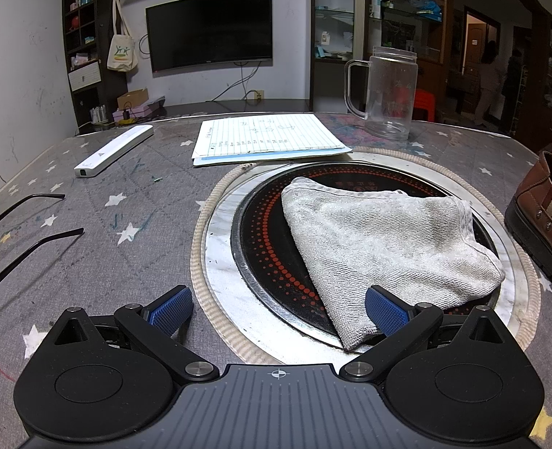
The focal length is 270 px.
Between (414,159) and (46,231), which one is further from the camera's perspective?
(414,159)

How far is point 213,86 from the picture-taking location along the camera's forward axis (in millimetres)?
2043

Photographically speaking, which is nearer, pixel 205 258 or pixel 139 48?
pixel 205 258

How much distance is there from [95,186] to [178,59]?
2130 millimetres

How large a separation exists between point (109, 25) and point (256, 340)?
8.284ft

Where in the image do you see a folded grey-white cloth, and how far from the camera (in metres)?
(389, 241), 0.177 metres

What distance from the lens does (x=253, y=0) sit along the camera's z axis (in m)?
1.55

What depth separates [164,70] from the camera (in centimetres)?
190.8

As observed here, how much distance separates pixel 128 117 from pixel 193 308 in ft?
7.16

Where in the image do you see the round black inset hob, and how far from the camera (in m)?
(265, 241), 0.195 m

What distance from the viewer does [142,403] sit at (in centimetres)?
4.0

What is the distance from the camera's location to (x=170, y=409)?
0.04 m

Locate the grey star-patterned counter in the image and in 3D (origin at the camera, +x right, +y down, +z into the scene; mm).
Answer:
(98, 219), at (-162, -5, 211)

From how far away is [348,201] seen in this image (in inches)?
8.05

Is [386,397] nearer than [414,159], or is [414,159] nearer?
[386,397]

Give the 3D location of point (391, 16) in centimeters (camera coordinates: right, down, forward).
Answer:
(104.4, -188.0, 175.4)

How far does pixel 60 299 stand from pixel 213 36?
223.5 centimetres

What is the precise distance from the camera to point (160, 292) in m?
0.15

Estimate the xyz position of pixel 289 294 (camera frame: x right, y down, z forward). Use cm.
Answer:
(0.8, 4.1, 15.7)

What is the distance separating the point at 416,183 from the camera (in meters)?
0.26
